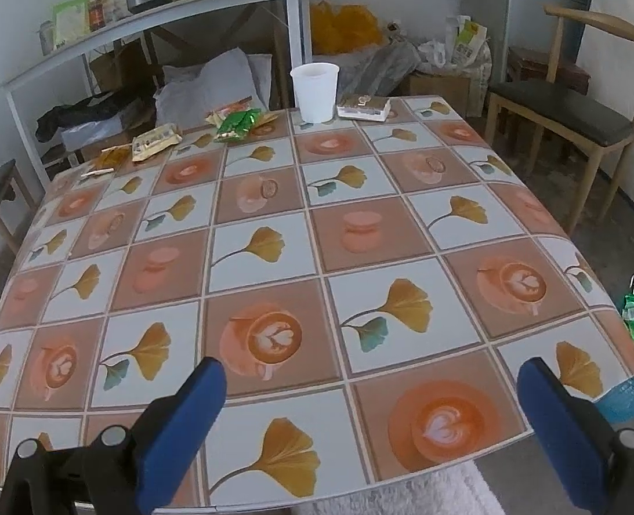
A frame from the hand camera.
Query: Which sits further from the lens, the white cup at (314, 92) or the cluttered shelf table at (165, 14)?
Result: The cluttered shelf table
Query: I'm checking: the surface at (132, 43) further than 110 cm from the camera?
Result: Yes
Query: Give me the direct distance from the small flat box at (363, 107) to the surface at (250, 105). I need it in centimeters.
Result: ~19.9 cm
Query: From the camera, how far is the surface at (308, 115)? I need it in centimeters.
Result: ~53.1 cm
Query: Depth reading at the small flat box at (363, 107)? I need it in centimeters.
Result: ~51.0 cm
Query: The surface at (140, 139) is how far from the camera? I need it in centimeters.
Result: ~53.8 cm
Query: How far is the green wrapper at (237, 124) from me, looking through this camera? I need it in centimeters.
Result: ~49.3 cm
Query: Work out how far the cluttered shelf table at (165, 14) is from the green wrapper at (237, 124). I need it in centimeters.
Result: ~62.3 cm
